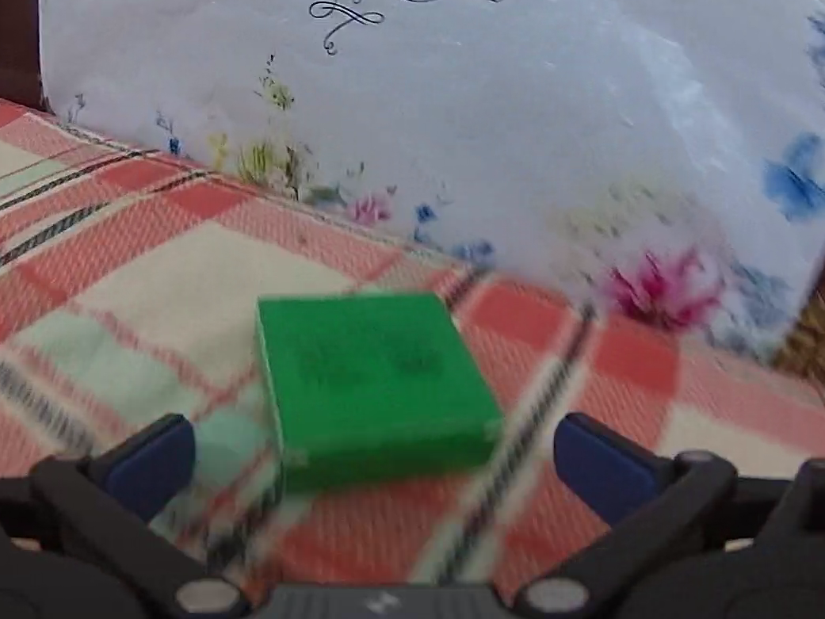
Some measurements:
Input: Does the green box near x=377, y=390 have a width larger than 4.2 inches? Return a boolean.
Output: false
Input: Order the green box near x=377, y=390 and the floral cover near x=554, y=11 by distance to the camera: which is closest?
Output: green box
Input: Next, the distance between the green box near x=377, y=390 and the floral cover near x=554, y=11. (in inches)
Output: 6.3
